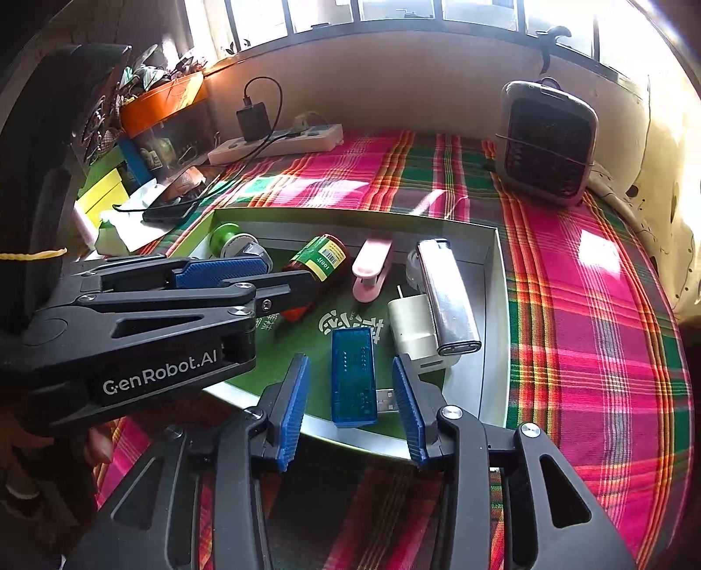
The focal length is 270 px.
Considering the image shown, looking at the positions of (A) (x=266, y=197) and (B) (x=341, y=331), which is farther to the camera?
(A) (x=266, y=197)

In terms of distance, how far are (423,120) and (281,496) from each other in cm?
52.8

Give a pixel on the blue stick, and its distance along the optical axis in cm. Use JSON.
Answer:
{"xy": [352, 381], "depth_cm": 12.8}

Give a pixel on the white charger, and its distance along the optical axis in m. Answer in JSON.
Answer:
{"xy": [409, 329], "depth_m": 0.137}

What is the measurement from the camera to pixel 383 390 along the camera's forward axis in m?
0.125

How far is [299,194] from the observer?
0.938 ft

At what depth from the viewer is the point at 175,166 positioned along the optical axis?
47.9 cm

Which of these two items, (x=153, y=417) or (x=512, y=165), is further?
(x=512, y=165)

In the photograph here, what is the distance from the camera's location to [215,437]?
0.220ft

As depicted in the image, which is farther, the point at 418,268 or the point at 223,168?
the point at 223,168

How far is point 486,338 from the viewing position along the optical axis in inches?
5.73

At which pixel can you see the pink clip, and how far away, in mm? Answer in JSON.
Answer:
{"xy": [370, 270], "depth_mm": 161}

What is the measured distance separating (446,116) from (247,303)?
0.465 metres

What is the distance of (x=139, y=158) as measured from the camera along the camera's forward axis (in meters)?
0.436

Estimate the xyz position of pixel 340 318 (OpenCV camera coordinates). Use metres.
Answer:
(-0.005, 0.016, 0.172)

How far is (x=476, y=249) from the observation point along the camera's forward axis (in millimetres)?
176

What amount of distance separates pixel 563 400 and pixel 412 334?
0.107 meters

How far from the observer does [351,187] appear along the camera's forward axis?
280 millimetres

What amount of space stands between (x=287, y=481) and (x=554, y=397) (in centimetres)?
15.7

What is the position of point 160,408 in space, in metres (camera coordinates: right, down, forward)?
(-0.131, 0.080, 0.142)

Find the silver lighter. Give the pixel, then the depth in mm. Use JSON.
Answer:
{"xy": [446, 293], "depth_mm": 136}
